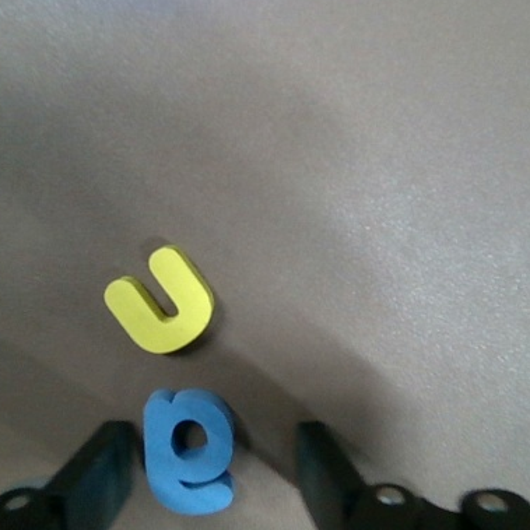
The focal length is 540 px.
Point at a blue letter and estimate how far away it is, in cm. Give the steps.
Location: (189, 480)
Opposite edges: (188, 390), (188, 513)
Apparent size = 513 - 390 = 123 px
Physical size ≈ 3.4 cm
Depth = focal length · physical size / apparent size = 540 · 3.4 / 123 = 14.9 cm
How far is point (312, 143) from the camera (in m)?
0.141
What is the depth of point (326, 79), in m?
0.140
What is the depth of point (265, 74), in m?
0.140
